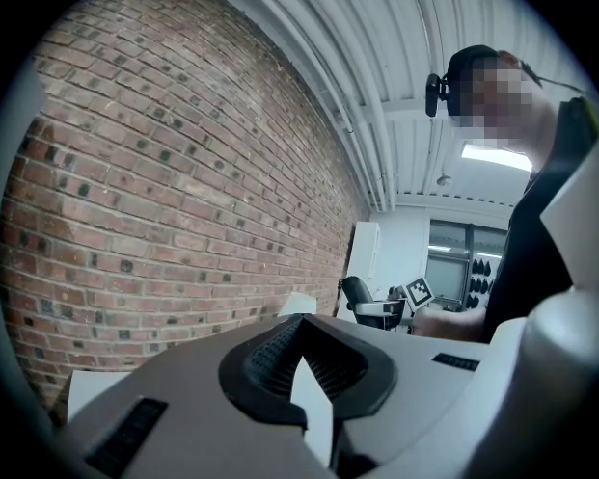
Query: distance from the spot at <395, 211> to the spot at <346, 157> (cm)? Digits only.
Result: 180
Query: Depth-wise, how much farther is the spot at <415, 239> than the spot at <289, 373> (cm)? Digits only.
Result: 220
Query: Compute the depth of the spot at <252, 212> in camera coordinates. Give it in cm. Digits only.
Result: 64
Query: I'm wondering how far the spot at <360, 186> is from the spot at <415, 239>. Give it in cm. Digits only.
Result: 149
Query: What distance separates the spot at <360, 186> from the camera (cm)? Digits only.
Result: 204
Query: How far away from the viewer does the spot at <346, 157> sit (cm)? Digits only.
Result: 151
